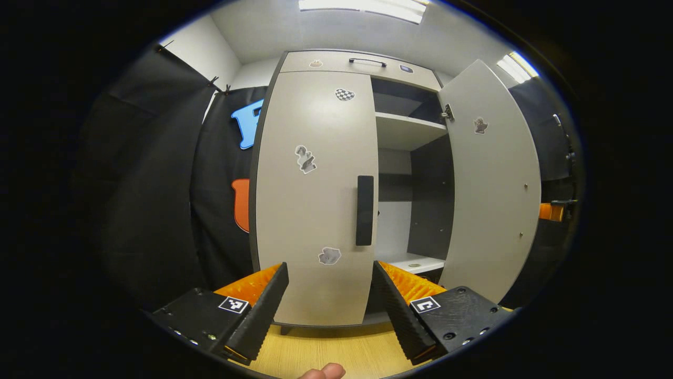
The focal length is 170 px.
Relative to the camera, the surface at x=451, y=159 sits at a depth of 382 mm.
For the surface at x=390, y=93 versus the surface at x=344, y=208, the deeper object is the surface at x=390, y=93.
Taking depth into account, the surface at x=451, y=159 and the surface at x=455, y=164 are 29 mm apart.
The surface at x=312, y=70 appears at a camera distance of 331 mm.
